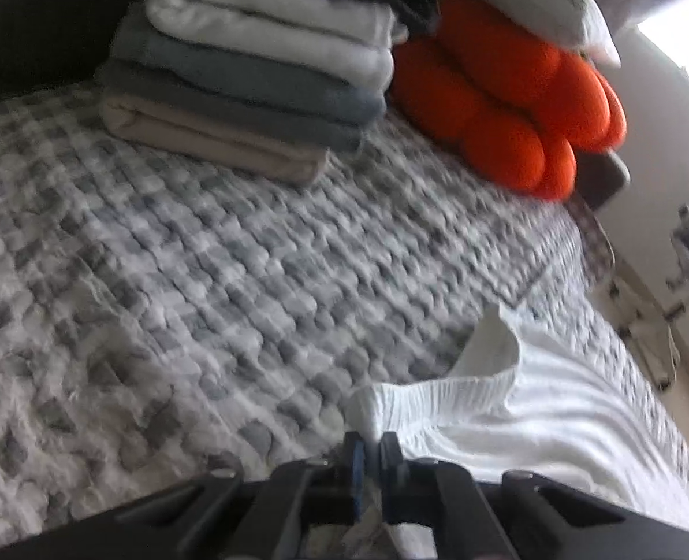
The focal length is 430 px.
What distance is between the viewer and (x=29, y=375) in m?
0.162

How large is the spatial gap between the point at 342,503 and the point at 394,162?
39.2cm

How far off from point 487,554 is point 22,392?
200 millimetres

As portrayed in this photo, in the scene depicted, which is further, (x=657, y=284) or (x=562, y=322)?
(x=657, y=284)

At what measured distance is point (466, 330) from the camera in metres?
0.334

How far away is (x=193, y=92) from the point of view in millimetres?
273

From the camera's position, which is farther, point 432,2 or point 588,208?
point 588,208

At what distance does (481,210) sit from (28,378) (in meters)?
0.473

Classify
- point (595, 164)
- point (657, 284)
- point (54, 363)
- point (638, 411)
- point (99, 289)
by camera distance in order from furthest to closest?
point (657, 284)
point (595, 164)
point (638, 411)
point (99, 289)
point (54, 363)

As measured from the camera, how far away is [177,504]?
7.5 cm

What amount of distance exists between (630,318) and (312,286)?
201.3 cm

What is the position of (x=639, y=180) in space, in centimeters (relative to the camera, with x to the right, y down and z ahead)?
(154.1, -58.9, 187.0)

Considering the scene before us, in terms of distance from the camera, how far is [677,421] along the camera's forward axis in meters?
1.431

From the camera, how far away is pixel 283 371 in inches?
9.24

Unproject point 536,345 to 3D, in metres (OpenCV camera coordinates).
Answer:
(0.154, 0.050, 0.320)

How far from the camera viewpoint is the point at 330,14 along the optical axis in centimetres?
24.9

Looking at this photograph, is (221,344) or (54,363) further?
(221,344)

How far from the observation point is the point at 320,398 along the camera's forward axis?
23.2 centimetres

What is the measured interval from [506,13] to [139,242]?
0.540 meters

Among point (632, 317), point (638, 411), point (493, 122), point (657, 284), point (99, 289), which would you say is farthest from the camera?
point (657, 284)

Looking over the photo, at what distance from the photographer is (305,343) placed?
0.837ft

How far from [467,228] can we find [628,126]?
81.48 inches

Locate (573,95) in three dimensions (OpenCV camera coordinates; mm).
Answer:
(308, -267, 498)
